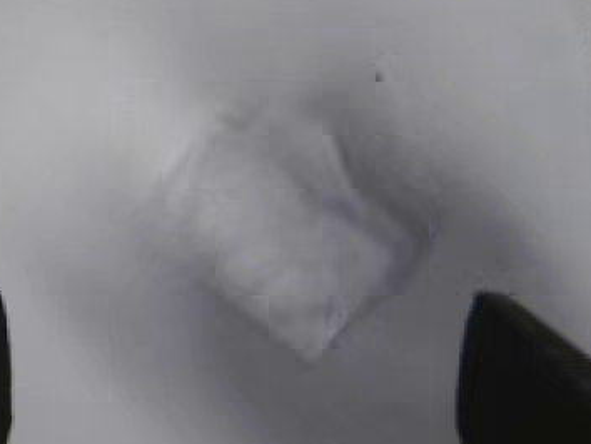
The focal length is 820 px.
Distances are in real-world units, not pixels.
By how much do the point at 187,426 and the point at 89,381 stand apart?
0.110ft

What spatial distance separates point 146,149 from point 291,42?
0.057 meters

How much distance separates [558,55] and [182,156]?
12.2 cm

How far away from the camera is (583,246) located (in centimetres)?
27.0

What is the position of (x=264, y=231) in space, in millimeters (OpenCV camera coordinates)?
(-10, 3, 258)

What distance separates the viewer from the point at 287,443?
26.4cm

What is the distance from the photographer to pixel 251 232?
0.258m

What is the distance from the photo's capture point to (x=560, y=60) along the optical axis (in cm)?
26.5

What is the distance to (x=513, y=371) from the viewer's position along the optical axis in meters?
0.106

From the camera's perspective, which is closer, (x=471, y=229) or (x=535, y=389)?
(x=535, y=389)

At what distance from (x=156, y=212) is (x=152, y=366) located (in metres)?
0.047

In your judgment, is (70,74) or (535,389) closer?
(535,389)

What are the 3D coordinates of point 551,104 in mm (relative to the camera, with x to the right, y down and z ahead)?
(80, -37, 266)

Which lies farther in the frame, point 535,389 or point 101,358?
point 101,358

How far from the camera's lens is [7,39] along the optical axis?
246 mm

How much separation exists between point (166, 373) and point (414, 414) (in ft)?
0.256

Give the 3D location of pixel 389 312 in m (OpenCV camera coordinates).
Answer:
(0.029, 0.028, 0.264)

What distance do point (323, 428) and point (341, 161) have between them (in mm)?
83

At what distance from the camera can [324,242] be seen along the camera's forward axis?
0.853 feet

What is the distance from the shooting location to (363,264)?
0.262m

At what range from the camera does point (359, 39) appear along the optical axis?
0.258m
